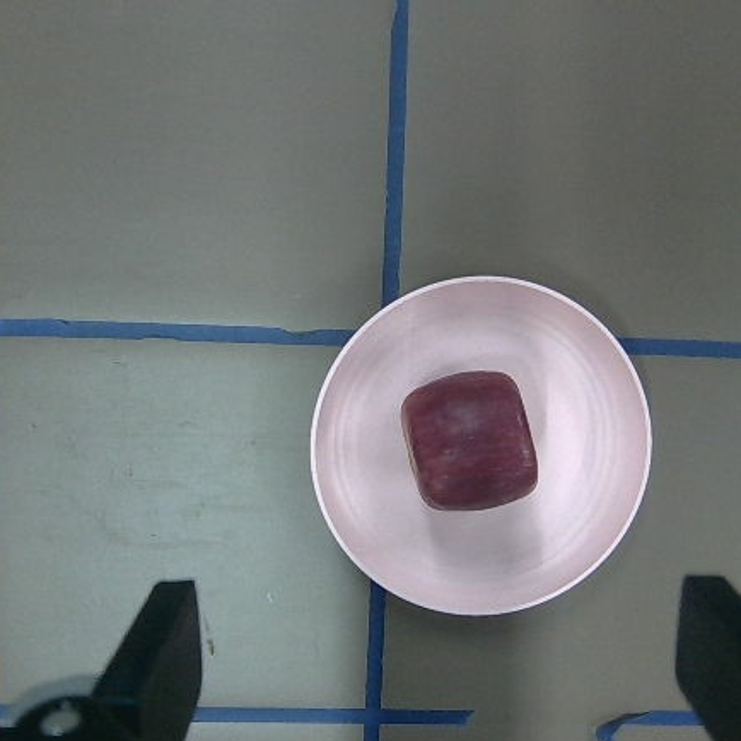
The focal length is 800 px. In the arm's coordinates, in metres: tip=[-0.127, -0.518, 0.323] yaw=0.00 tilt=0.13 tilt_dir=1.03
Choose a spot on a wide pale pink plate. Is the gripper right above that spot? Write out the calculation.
Wide pale pink plate: pixel (588, 495)
Where the gripper would land: (376, 422)
Offset right in the picture: about 0.125 m
Offset up in the picture: about -0.047 m
Picture right, in the arm's axes = (cos(yaw), sin(yaw)) = (cos(0.00), sin(0.00)) = (1.000, 0.000)
Picture up, in the arm's axes = (-sin(yaw), cos(yaw)) = (0.000, 1.000)
Move = offset right * picture right + offset up * picture up = 0.125 * (1.000, 0.000) + (-0.047) * (0.000, 1.000) = (0.125, -0.047) m
Goal = tip + move = (-0.127, -0.518) + (0.125, -0.047) = (-0.002, -0.565) m
Length of the move = sqrt(0.125^2 + (-0.047)^2) = 0.134 m
Lined up (within 0.02 m)? 0.134 >= 0.02, so no
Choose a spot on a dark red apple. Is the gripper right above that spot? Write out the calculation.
Dark red apple: pixel (468, 439)
Where the gripper would land: (376, 422)
Offset right in the picture: about 0.043 m
Offset up in the picture: about -0.001 m
Picture right, in the arm's axes = (cos(yaw), sin(yaw)) = (cos(0.00), sin(0.00)) = (1.000, 0.000)
Picture up, in the arm's axes = (-sin(yaw), cos(yaw)) = (0.000, 1.000)
Move = offset right * picture right + offset up * picture up = 0.043 * (1.000, 0.000) + (-0.001) * (0.000, 1.000) = (0.043, -0.001) m
Goal = tip + move = (-0.127, -0.518) + (0.043, -0.001) = (-0.084, -0.519) m
Length of the move = sqrt(0.043^2 + (-0.001)^2) = 0.043 m
Lined up (within 0.02 m)? 0.043 >= 0.02, so no
